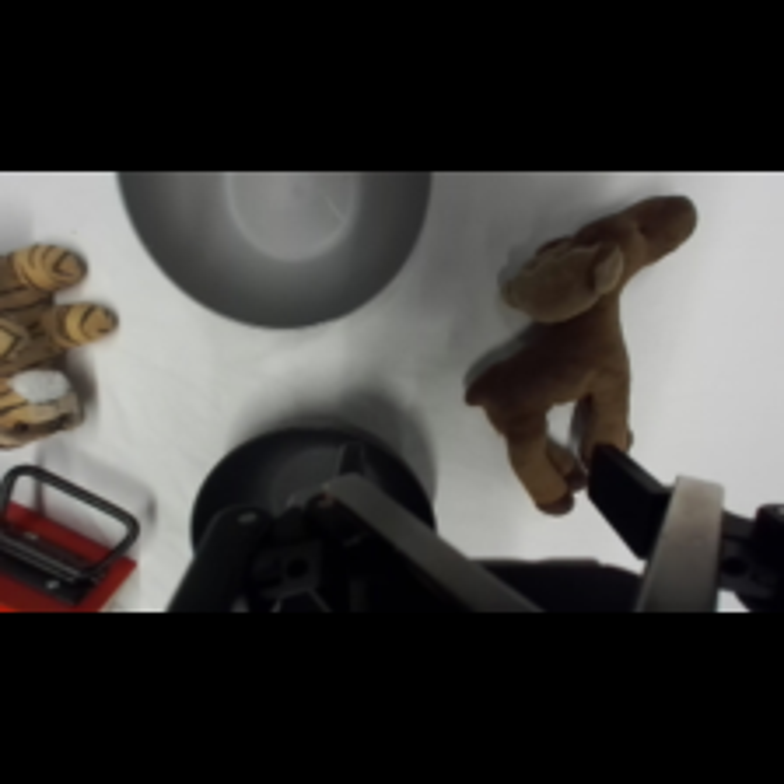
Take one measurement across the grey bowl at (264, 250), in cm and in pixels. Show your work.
Physical span ≈ 15.5 cm
Edge pixels: (148, 250), (411, 250)
Apparent span = 411 - 148 = 263 px
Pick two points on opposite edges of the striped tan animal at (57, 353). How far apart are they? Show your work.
Physical span ≈ 12.2 cm
Edge pixels: (57, 250), (57, 428)
Apparent span = 428 - 250 = 178 px
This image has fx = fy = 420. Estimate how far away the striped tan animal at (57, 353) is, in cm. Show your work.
Depth = focal length * physical span / apparent span = 420 * 12.2 / 178 = 28.8 cm
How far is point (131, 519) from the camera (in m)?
0.335
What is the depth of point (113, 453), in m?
0.346
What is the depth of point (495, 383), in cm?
29.8
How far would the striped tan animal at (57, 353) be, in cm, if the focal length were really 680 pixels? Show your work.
Depth = focal length * physical span / apparent span = 680 * 12.2 / 178 = 46.6 cm
